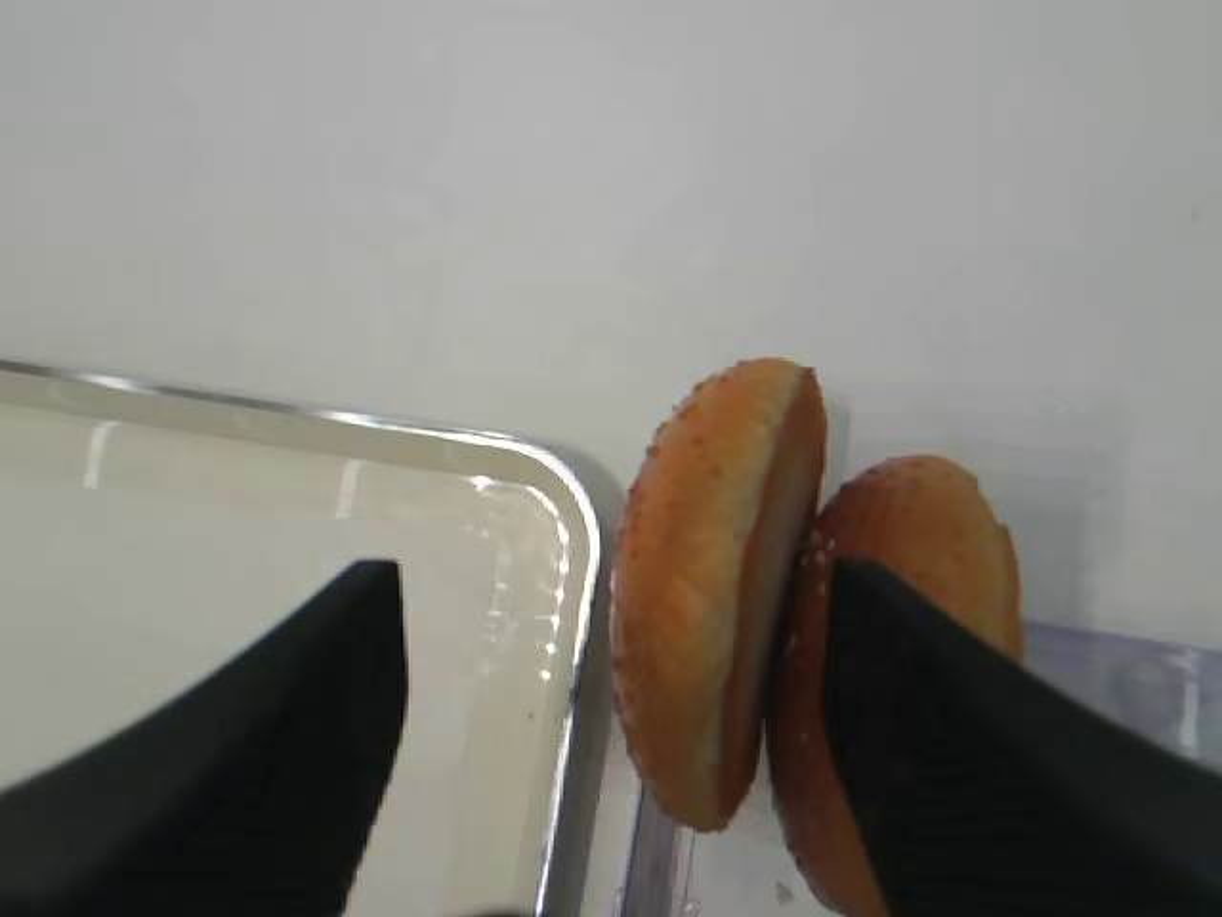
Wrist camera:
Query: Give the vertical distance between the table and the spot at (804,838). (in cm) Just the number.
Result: 7.2
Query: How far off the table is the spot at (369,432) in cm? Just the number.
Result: 2.0
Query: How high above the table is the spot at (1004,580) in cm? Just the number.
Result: 9.1
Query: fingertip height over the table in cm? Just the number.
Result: 13.6
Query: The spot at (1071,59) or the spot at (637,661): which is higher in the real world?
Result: spot at (637,661)
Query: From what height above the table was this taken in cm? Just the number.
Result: 26.1
